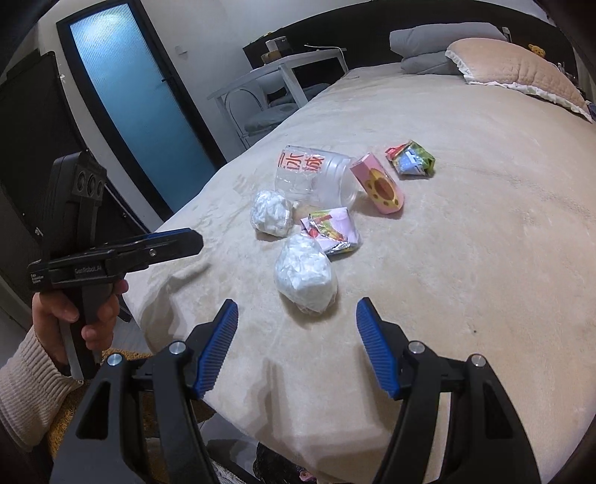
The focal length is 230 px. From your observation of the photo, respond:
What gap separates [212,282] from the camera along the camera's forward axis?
24.6cm

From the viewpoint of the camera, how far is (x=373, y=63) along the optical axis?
1220 millimetres

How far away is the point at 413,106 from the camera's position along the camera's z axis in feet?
1.320

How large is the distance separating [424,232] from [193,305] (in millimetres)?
250

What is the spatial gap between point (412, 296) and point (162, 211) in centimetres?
153.1

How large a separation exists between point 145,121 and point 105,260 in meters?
1.516

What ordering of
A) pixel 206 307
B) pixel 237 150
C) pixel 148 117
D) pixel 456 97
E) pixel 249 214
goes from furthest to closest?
pixel 237 150, pixel 148 117, pixel 456 97, pixel 249 214, pixel 206 307

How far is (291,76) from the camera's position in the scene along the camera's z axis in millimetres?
841

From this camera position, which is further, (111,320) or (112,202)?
(112,202)

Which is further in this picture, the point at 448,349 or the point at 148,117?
the point at 148,117

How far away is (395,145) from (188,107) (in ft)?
5.251

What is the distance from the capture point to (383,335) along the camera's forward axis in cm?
8.5

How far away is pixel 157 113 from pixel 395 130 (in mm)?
1518

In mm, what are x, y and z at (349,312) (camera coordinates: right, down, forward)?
(42, 50, 168)

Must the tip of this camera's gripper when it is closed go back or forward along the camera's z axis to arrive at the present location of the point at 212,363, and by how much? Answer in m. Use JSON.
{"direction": "back", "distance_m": 0.051}

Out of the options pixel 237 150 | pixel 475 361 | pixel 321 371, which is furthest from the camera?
pixel 237 150

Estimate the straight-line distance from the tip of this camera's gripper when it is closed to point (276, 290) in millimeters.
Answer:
79

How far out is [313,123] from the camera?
1.637ft

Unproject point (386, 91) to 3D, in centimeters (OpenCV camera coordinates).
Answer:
(30.1, -51.3, 57.7)

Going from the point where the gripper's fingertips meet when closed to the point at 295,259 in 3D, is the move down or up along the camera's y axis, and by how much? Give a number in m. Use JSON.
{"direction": "up", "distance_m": 0.028}

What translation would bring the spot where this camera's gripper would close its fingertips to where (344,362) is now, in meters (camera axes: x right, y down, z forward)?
(0.034, 0.045, 0.016)

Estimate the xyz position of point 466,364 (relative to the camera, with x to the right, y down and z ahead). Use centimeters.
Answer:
(6.8, 4.7, 6.3)

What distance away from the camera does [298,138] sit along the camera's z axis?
438 millimetres

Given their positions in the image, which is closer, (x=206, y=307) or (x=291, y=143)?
(x=206, y=307)

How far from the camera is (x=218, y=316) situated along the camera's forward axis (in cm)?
9.9

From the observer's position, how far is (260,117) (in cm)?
127.2

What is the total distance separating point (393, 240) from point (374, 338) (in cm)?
12.6
